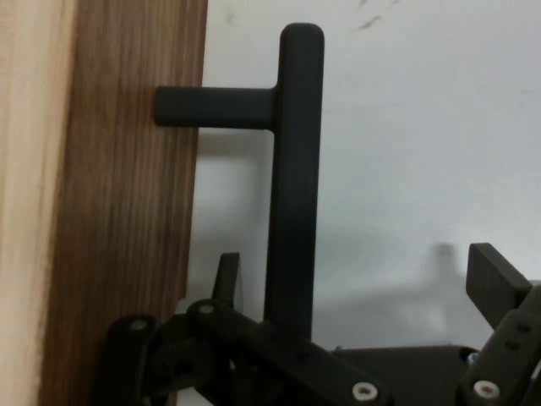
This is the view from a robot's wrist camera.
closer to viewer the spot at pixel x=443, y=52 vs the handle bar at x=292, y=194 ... The handle bar at x=292, y=194.
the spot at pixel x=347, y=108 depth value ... 22 cm.
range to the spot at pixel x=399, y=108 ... 22 cm.
